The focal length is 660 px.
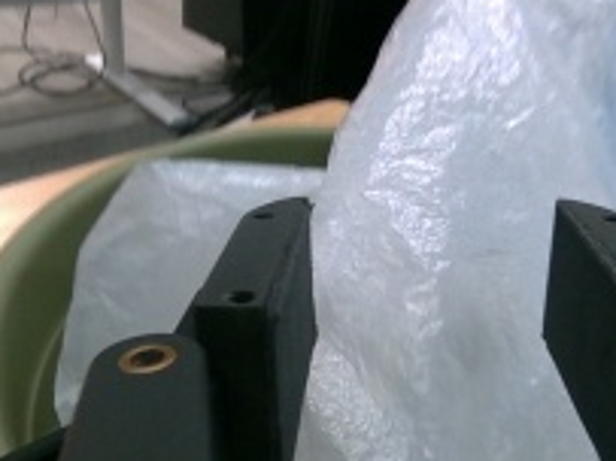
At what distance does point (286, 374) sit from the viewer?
8.3 cm

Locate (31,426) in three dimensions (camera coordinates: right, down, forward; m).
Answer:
(-0.069, 0.050, 0.174)

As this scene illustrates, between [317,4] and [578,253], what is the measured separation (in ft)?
5.457

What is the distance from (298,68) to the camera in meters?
1.842

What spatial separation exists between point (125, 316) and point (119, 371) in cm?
7.7

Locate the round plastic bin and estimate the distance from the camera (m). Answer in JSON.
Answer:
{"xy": [25, 319], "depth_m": 0.178}

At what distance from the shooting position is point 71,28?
2405mm

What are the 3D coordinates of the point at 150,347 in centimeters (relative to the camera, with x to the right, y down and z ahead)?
(-1.8, 1.3, 7.7)

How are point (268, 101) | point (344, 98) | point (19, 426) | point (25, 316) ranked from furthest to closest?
1. point (268, 101)
2. point (344, 98)
3. point (25, 316)
4. point (19, 426)

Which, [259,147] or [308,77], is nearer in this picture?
[259,147]

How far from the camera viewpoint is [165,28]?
257.3 cm

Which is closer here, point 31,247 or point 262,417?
point 262,417

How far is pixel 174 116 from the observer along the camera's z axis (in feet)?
6.454

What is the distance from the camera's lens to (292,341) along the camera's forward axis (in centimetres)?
8.8

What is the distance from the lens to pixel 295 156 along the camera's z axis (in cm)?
26.0

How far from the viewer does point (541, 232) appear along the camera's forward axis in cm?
15.5

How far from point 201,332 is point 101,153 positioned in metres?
1.809
